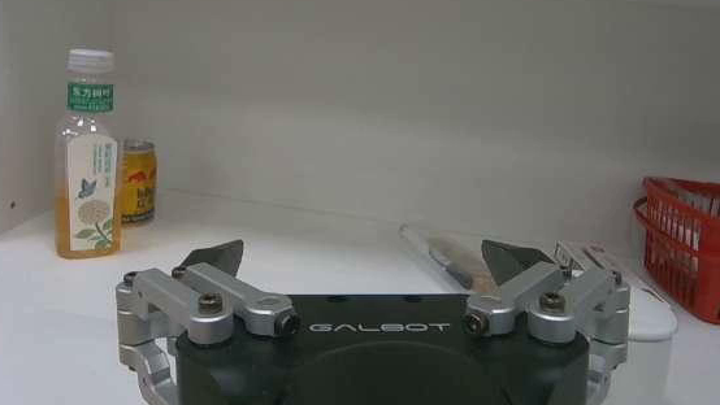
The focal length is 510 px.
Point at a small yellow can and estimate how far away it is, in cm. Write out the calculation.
Location: (141, 155)
Edge pixels: (137, 224), (140, 141)
Span in pixels = sqrt((140 - 137)**2 + (224 - 141)**2) = 83 px
True span ~ 9.7 cm
Depth = focal length * true span / span in pixels = 510 * 9.7 / 83 = 59.6 cm
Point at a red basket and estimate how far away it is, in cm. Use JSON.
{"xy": [697, 222], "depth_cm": 51.6}
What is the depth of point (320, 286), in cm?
51.2
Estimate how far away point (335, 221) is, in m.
0.685
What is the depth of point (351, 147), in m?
0.691
